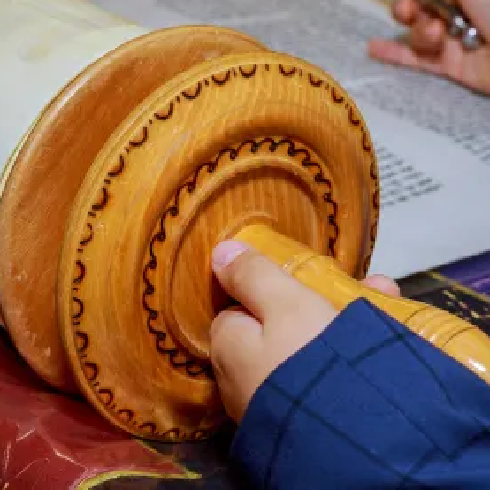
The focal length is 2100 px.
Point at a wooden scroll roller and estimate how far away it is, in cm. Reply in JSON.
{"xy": [206, 197], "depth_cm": 102.8}
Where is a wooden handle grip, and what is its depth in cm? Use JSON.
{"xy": [393, 306], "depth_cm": 101.6}
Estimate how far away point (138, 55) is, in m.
1.05
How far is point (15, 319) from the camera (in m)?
1.04
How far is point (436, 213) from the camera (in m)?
1.34
